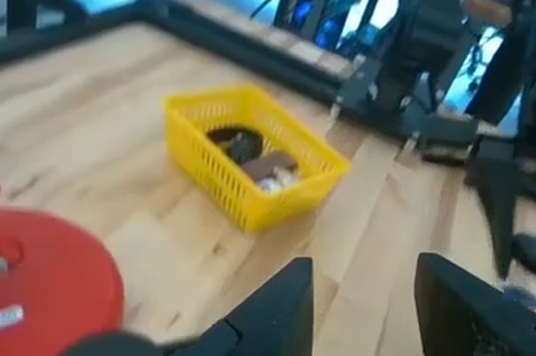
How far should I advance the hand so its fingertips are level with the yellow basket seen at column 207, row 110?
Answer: I'd say 389 millimeters.
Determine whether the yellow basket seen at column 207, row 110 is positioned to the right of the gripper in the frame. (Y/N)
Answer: N.
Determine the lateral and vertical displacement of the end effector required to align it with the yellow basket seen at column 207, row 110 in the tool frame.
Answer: Move the gripper 127 millimeters to the left and 38 millimeters down.
